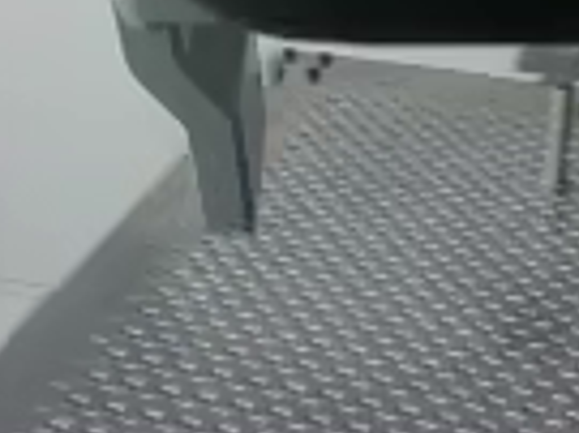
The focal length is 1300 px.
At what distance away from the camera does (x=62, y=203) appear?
1857 mm

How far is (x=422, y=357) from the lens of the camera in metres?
0.69

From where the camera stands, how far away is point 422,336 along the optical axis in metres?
0.70

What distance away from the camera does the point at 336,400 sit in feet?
2.17

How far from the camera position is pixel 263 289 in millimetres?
748

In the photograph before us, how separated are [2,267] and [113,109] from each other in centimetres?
36.7

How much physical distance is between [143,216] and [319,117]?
0.575 feet

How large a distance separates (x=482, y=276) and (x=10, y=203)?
1.25 m

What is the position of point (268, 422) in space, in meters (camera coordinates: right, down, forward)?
(-0.010, 0.101, 0.649)

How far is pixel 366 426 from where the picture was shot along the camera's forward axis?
0.64 meters

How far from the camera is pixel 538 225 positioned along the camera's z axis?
0.80m

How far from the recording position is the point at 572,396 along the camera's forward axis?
0.66 metres

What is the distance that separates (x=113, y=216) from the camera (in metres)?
1.83

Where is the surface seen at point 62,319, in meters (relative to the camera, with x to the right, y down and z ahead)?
(-0.124, 0.056, 0.729)

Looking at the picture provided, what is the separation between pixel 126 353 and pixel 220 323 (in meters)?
0.05

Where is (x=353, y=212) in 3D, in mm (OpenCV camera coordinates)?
(41, -3, 821)
